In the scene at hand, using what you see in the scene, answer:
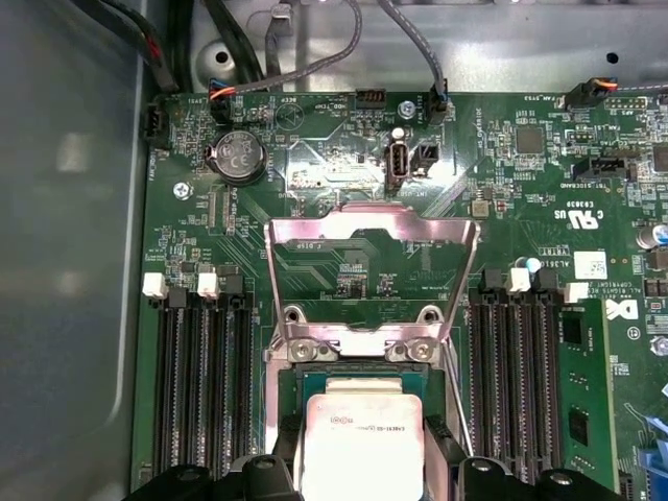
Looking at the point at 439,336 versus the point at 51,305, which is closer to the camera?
the point at 51,305

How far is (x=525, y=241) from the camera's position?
0.170 m

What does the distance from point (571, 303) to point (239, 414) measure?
0.435ft

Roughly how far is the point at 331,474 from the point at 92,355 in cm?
9.1

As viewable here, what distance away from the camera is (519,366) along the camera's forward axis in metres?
0.160

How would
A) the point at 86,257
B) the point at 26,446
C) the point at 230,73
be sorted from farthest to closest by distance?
the point at 230,73 > the point at 86,257 > the point at 26,446

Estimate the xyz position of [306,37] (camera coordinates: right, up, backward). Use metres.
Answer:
(-0.013, 0.105, -0.197)

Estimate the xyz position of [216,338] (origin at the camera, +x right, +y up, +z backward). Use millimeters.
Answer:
(-46, -33, -163)

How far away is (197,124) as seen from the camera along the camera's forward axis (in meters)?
0.177

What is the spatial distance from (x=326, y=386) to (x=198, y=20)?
18.2 centimetres

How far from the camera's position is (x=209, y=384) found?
0.532 feet

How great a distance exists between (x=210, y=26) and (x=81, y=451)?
0.621ft

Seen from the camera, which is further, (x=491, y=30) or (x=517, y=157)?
(x=491, y=30)

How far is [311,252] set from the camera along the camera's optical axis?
0.558 ft

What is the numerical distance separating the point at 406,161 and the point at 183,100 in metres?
0.100

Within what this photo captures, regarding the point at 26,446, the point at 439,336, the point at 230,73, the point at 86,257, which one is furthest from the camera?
the point at 230,73

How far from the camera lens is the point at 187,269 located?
169 millimetres

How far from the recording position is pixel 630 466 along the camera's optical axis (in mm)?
160

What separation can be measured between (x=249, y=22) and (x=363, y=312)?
0.150 m

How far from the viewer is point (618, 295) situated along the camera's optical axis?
0.549 ft

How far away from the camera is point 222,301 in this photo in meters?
0.160

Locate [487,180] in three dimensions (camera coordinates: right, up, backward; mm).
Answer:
(65, 32, -173)
